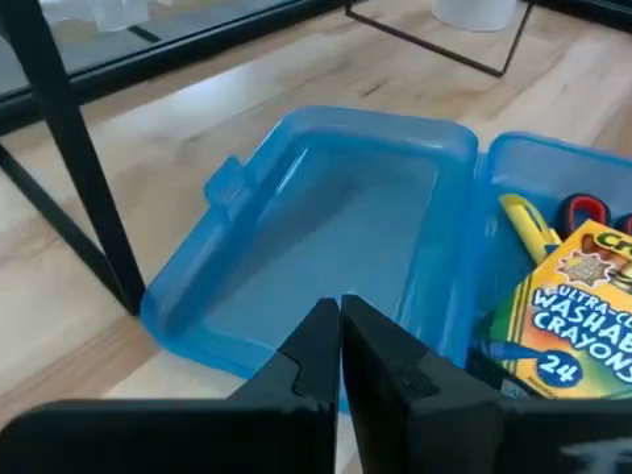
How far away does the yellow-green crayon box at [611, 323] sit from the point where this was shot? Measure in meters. 0.178 m
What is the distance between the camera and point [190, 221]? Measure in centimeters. 26.9 cm
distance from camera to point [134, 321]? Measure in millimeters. 218 mm
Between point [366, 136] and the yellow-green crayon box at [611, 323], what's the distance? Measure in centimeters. 20.5 cm
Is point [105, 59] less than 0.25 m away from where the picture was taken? no
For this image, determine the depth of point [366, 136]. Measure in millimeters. 328 mm
